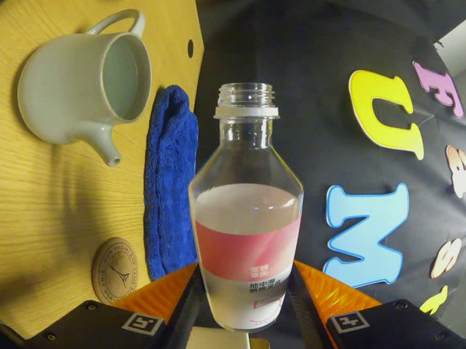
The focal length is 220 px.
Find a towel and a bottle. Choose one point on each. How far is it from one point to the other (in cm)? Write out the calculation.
Towel: pixel (172, 135), depth ≈ 30.3 cm
Bottle: pixel (244, 187), depth ≈ 9.0 cm
Difference in the image plane ≈ 12.5 cm
Depth difference = 30.3 - 9.0 = 21.3 cm
Straight-line distance = sqrt(difference in the image plane^2 + depth difference^2) = sqrt(12.5^2 + 21.3^2) = 24.7 cm
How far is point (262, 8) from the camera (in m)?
0.59
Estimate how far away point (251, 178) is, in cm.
9.2
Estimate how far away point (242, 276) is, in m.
0.09
